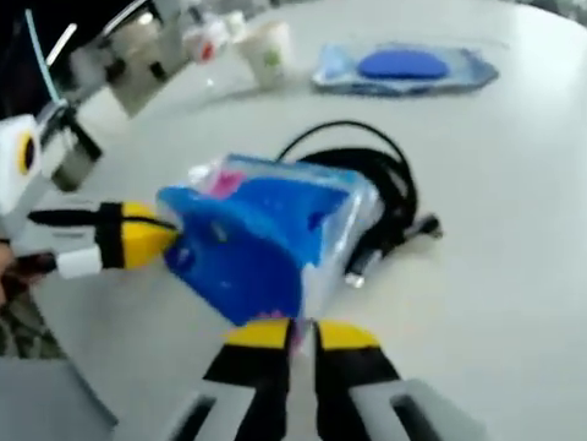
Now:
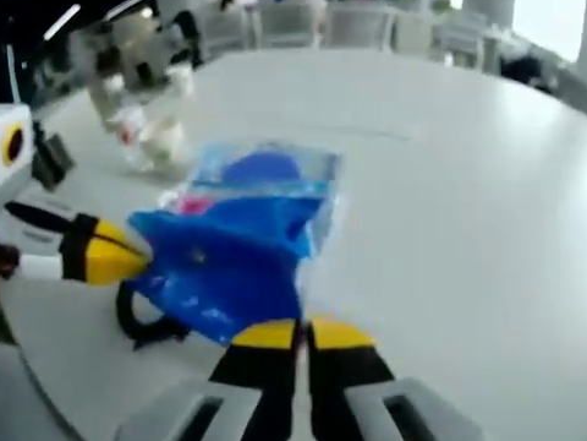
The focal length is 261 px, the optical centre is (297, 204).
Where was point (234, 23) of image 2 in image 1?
[244, 0]
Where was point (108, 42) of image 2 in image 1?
[112, 55]
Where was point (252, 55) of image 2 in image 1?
[292, 8]
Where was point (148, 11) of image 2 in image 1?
[147, 16]
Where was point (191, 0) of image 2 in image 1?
out of view
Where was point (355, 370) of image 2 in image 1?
on the gripper
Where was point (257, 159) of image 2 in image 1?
[386, 54]
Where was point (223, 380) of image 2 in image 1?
on the gripper
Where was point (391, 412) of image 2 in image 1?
on the gripper
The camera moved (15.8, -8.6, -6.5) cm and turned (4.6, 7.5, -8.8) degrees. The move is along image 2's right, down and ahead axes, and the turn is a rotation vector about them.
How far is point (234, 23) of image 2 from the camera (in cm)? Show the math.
Same point in image 1: (244, 0)
Lens distortion: too large to triangulate
Depth ~ 224.4 cm
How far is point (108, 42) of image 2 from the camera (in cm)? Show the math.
Same point in image 1: (112, 55)
Lens distortion: too large to triangulate
Depth ~ 341.8 cm
